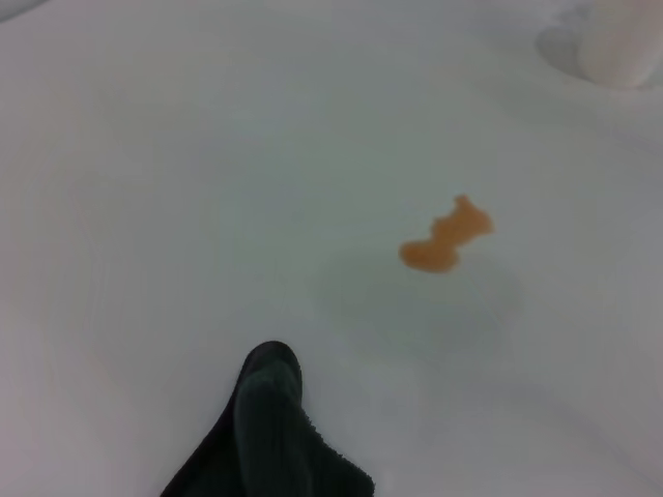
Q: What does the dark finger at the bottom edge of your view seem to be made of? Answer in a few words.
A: Dark rubber or plastic
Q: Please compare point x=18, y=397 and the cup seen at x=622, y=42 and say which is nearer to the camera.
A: Point x=18, y=397.
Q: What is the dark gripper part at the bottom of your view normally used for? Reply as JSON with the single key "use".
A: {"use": "grasping and holding objects"}
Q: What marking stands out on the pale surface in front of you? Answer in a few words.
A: An irregular orange blotch
